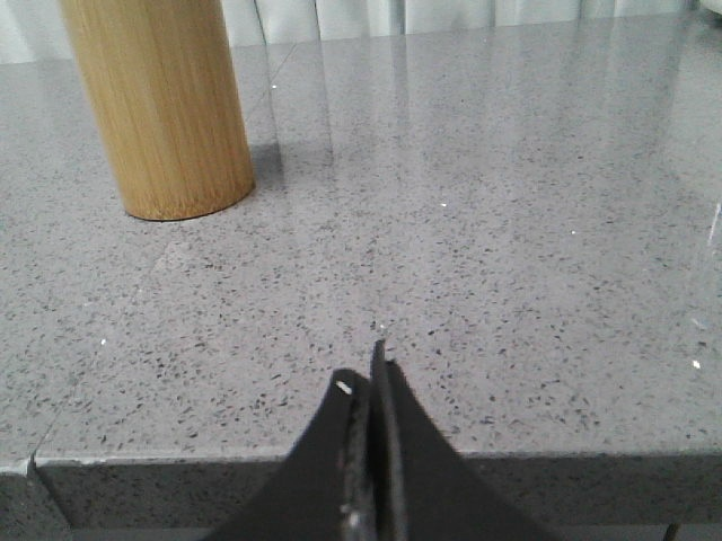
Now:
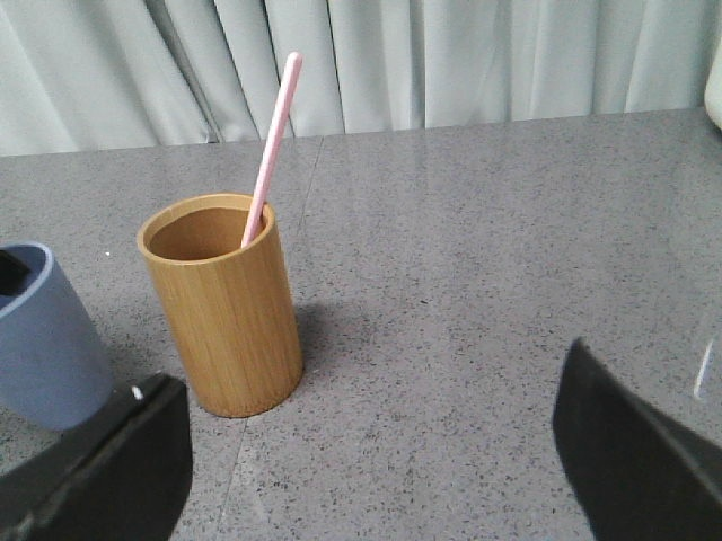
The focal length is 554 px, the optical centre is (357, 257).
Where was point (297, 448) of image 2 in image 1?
[238, 239]
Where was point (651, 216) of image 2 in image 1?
[647, 74]
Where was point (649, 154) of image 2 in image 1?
[641, 38]
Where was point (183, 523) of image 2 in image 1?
[88, 299]
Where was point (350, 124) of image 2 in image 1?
[325, 33]
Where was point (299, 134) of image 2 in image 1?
[271, 42]
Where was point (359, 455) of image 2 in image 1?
[311, 242]
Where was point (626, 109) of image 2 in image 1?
[615, 14]
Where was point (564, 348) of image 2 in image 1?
[554, 159]
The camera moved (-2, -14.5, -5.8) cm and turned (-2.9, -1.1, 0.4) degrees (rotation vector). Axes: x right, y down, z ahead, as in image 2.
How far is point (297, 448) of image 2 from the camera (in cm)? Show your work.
In image 1: (238, 239)
Lens distortion: small
Corrected for the turn = (238, 239) rotated by (2.9, 1.1, -0.4) degrees = (249, 212)
Disparity in y = 212 - 448 = -236 px
Pixels from centre = 212 - 257 = -45 px
Depth = (focal length · move down - pixels from centre · move ahead) / disparity = (554 · (-14.5) - (-45) · (-5.8)) / (-236) = (-8033 - 261) / (-236) = -8294 / (-236) = 35.1 cm
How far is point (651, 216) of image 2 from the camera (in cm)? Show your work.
In image 1: (647, 74)
Lens distortion: small
Corrected for the turn = (647, 74) rotated by (2.9, 1.1, -0.4) degrees = (665, 38)
Disparity in y = 38 - 216 = -178 px
Pixels from centre = 38 - 257 = -219 px
Depth = (focal length · move down - pixels from centre · move ahead) / disparity = (554 · (-14.5) - (-219) · (-5.8)) / (-178) = (-8033 - 1270.2) / (-178) = -9303.2 / (-178) = 52.3 cm
